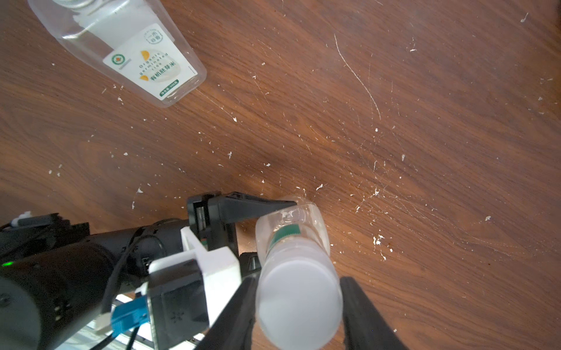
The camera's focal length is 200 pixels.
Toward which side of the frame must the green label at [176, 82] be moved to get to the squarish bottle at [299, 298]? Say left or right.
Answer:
Right
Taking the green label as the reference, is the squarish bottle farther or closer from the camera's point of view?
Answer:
Closer
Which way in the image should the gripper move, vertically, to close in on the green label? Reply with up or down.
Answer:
Up
